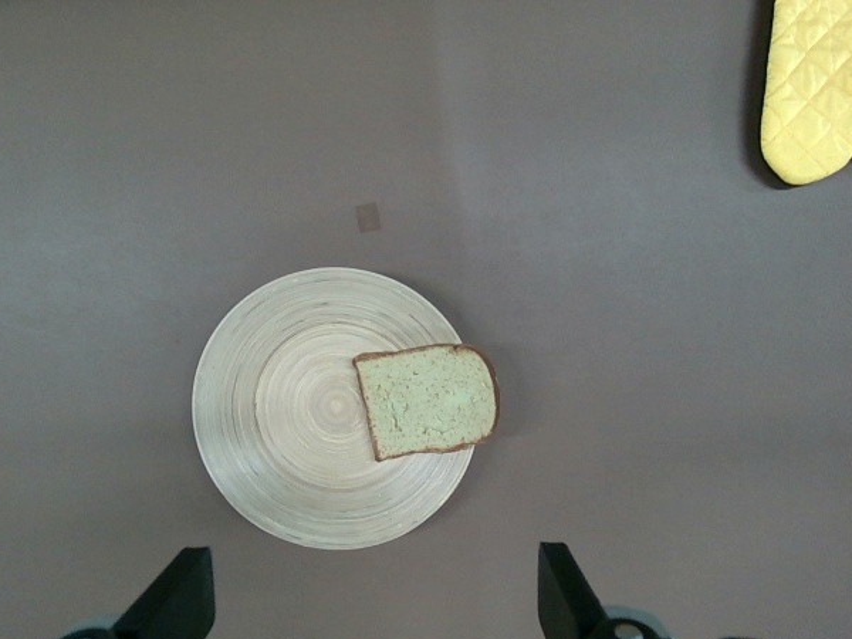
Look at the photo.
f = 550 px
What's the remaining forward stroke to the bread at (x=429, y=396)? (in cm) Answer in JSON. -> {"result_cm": 39.7}
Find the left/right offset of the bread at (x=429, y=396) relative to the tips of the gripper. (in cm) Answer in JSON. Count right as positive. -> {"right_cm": 2.6}
